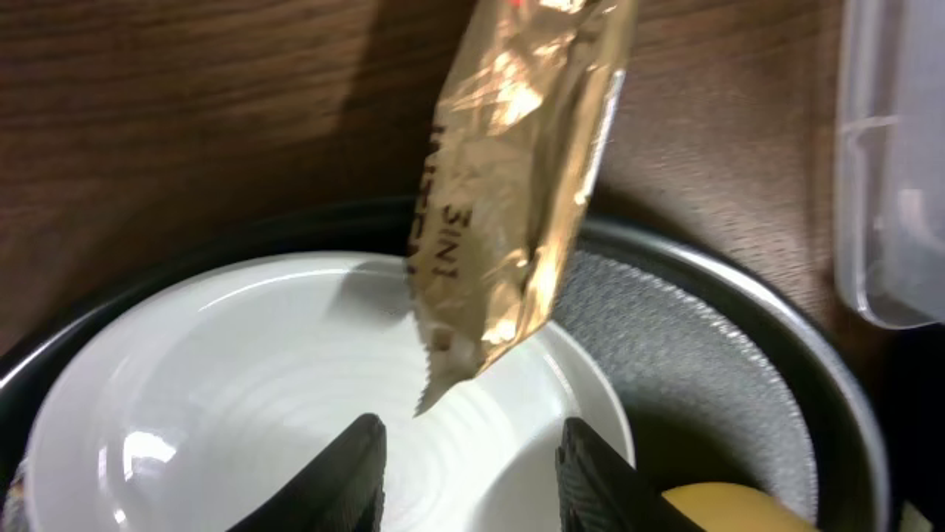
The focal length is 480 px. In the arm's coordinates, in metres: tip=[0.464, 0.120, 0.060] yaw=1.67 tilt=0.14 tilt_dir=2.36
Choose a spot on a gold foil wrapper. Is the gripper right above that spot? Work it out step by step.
Gold foil wrapper: pixel (526, 104)
Spot straight below the gripper: (456, 371)
Offset right in the picture ≈ 0.018 m
Offset up in the picture ≈ 0.062 m
Picture right, in the arm's axes = (cos(yaw), sin(yaw)) = (cos(1.67), sin(1.67)) = (-0.099, 0.995)
Picture up, in the arm's axes = (-sin(yaw), cos(yaw)) = (-0.995, -0.099)
Move = offset right × picture right + offset up × picture up = 0.018 × (-0.099, 0.995) + 0.062 × (-0.995, -0.099) = (-0.063, 0.012) m
Target = tip + move = (0.464, 0.120) + (-0.063, 0.012) = (0.401, 0.132) m
Length of the move = √((-0.063)² + 0.012²) = 0.064 m
Lined up (within 0.02 m)? 0.064 ≥ 0.02, so no
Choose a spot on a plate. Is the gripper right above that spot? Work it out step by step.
Plate: pixel (217, 384)
Spot straight below the gripper: (456, 371)
Offset right in the picture ≈ -0.074 m
Offset up in the picture ≈ -0.023 m
Picture right, in the arm's axes = (cos(yaw), sin(yaw)) = (cos(1.67), sin(1.67)) = (-0.099, 0.995)
Picture up, in the arm's axes = (-sin(yaw), cos(yaw)) = (-0.995, -0.099)
Move = offset right × picture right + offset up × picture up = -0.074 × (-0.099, 0.995) + (-0.023) × (-0.995, -0.099) = (0.030, -0.071) m
Target = tip + move = (0.464, 0.120) + (0.030, -0.071) = (0.494, 0.049) m
Length of the move = √(0.030² + (-0.071)²) = 0.077 m
Lined up (within 0.02 m)? 0.077 ≥ 0.02, so no
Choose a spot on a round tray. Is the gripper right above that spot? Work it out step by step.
Round tray: pixel (749, 414)
Spot straight below the gripper: (456, 371)
Offset right in the picture ≈ 0.114 m
Offset up in the picture ≈ -0.049 m
Picture right, in the arm's axes = (cos(yaw), sin(yaw)) = (cos(1.67), sin(1.67)) = (-0.099, 0.995)
Picture up, in the arm's axes = (-sin(yaw), cos(yaw)) = (-0.995, -0.099)
Move = offset right × picture right + offset up × picture up = 0.114 × (-0.099, 0.995) + (-0.049) × (-0.995, -0.099) = (0.037, 0.118) m
Target = tip + move = (0.464, 0.120) + (0.037, 0.118) = (0.501, 0.238) m
Length of the move = √(0.037² + 0.118²) = 0.124 m
Lined up (within 0.02 m)? 0.124 ≥ 0.02, so no
